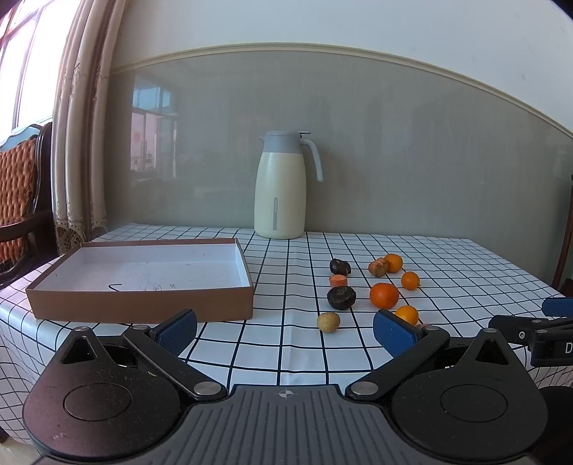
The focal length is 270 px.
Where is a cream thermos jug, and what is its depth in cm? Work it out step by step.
Location: (281, 186)
Edges: (282, 239), (294, 131)
Apparent size = sqrt((294 - 282)^2 + (239 - 131)^2) = 109 px
Real size ≈ 27.0 cm
Depth = focal length * real size / apparent size = 270 * 27.0 / 109 = 66.9 cm
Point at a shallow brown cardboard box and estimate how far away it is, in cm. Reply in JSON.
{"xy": [143, 283], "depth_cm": 38.9}
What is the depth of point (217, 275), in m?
0.438
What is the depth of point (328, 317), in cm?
30.1
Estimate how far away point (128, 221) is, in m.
0.781
